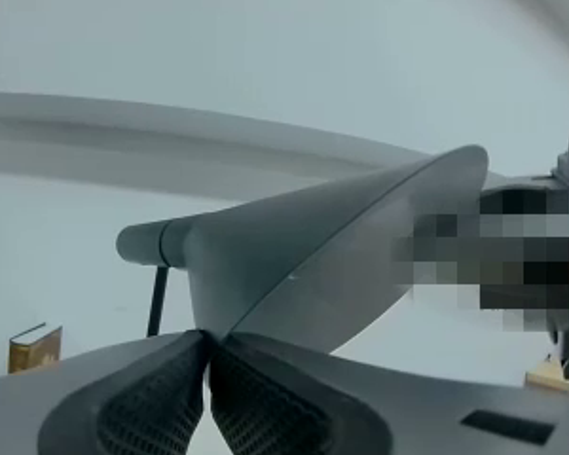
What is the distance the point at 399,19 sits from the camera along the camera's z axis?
2.602 ft

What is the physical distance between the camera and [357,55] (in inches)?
27.38

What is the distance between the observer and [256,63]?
580mm

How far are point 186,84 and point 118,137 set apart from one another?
23.5 centimetres

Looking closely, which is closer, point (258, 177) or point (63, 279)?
point (63, 279)

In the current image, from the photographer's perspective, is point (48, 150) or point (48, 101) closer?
point (48, 101)

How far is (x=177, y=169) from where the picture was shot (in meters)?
0.65

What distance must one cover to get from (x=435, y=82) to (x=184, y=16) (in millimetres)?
744

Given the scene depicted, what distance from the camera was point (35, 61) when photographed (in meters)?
0.39

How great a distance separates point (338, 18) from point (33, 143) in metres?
0.89

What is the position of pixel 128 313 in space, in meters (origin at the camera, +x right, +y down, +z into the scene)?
(-0.345, 0.208, 0.580)

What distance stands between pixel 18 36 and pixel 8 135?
0.26m

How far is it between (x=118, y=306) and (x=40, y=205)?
30.8cm

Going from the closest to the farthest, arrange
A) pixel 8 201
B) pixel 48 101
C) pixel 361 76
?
pixel 48 101 < pixel 8 201 < pixel 361 76

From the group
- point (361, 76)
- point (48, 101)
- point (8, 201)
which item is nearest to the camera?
point (48, 101)

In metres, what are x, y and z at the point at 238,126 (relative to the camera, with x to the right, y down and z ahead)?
(-0.097, -0.225, 0.604)

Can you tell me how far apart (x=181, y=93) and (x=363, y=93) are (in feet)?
1.46

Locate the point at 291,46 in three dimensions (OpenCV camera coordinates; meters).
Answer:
(0.035, -0.432, 0.621)

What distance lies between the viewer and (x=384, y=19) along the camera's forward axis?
764mm

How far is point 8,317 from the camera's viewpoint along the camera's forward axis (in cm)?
46.3

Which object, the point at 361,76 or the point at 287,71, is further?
the point at 361,76

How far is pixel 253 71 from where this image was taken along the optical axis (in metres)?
0.57

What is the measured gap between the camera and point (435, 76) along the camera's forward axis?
80.9 cm
